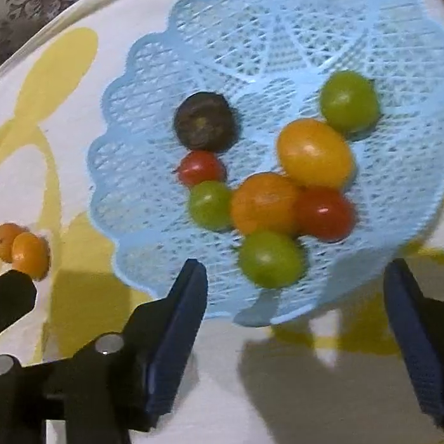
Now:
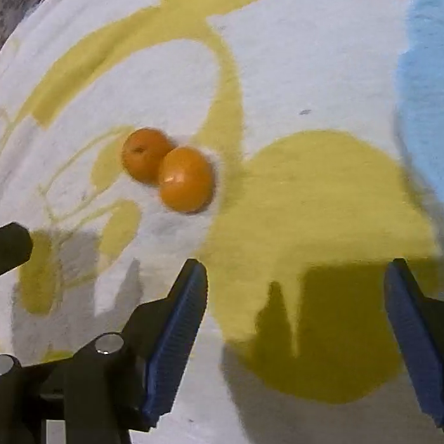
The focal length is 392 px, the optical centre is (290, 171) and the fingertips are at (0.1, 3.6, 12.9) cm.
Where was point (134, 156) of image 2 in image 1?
out of view
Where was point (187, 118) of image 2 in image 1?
[31, 209]
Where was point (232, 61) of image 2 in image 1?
[53, 157]
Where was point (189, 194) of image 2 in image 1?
[30, 265]
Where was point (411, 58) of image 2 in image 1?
[109, 137]
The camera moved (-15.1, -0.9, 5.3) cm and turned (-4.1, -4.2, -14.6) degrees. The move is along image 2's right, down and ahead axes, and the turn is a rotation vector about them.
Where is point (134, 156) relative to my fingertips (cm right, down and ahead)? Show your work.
Match in image 1: out of view, so can't triangulate
Estimated depth ≈ 25.3 cm
Right of the camera ≈ -10.7 cm
Down from the camera ≈ -1.0 cm
From the fingertips = (right, down, depth) - fingertips = (-10.7, -1.0, 25.3) - (0.1, 3.6, 12.9) = (-10.8, -4.6, 12.4) cm
Between the fingers? no
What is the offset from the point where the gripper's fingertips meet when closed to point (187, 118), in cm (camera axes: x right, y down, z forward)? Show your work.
Match in image 1: (31, 209)
Lens distortion: too large to triangulate
Estimated depth ≈ 28.7 cm
Right of the camera ≈ -7.8 cm
Down from the camera ≈ -4.0 cm
From the fingertips = (right, down, depth) - fingertips = (-7.8, -4.0, 28.7) - (0.1, 3.6, 12.9) = (-7.9, -7.6, 15.8) cm
Between the fingers? no
